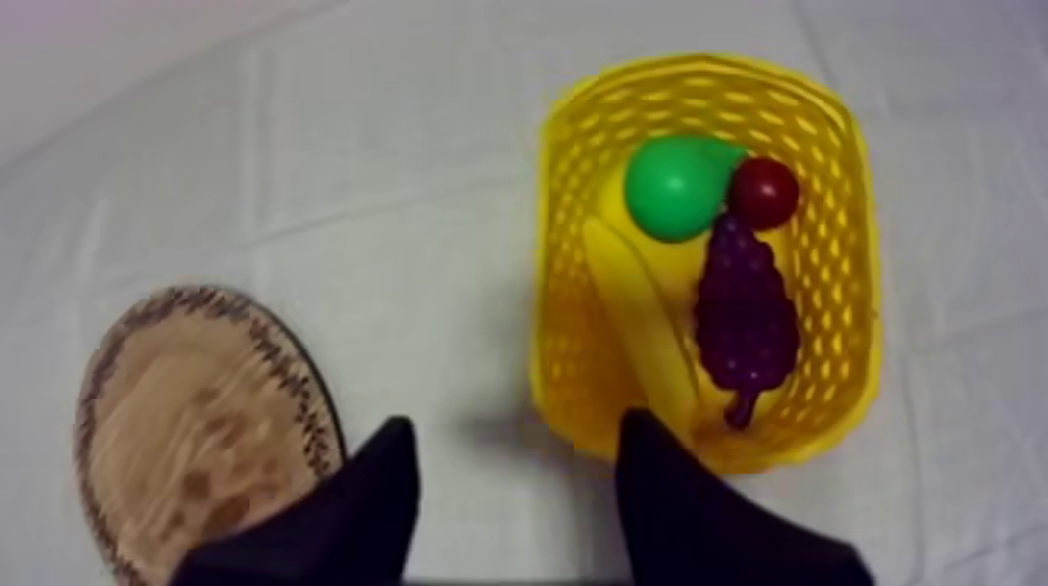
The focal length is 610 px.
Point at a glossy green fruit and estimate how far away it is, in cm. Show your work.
Pixel: (682, 165)
Edge pixels: (652, 235), (696, 137)
Size in the image = √((696 - 652)² + (235 - 137)²) = 107 px
Physical size ≈ 6.5 cm
Distance from the camera = focal length × physical size / size in the image = 610 × 6.5 / 107 = 37.1 cm
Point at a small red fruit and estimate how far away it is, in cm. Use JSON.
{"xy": [766, 187], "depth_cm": 34.6}
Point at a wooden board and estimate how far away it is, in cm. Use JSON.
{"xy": [209, 438], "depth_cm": 42.0}
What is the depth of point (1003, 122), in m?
0.372
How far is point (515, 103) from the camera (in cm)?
42.7
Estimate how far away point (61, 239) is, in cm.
48.2
